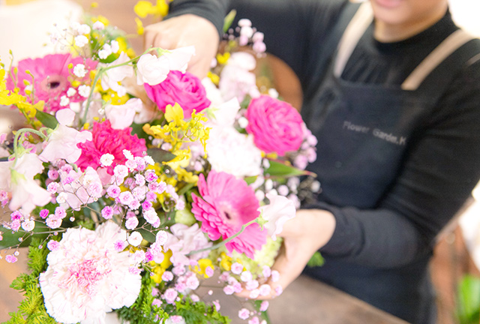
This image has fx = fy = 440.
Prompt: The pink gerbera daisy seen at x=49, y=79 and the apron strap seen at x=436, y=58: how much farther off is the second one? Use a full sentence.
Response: The camera's distance to the apron strap seen at x=436, y=58 is greater than its distance to the pink gerbera daisy seen at x=49, y=79 by 249 mm.

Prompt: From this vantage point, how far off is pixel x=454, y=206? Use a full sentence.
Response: Along the camera's viewing axis, pixel x=454, y=206 is 715 mm out.

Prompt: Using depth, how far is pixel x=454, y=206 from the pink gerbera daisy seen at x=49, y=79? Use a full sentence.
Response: distance from pixel x=454, y=206 to the pink gerbera daisy seen at x=49, y=79 is roughly 628 mm

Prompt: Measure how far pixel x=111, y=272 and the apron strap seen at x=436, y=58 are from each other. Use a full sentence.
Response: Measured in 3D, the distance from pixel x=111, y=272 to the apron strap seen at x=436, y=58 is 631 mm.

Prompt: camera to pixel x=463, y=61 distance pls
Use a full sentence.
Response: Pixel x=463, y=61 has a depth from the camera of 711 mm.

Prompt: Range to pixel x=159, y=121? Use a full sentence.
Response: Pixel x=159, y=121 has a depth from the camera of 510 mm.

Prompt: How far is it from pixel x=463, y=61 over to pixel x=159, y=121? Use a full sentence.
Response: Measured point to point, pixel x=463, y=61 and pixel x=159, y=121 are 511 mm apart.

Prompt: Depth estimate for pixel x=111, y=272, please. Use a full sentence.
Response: The camera is separated from pixel x=111, y=272 by 411 mm.

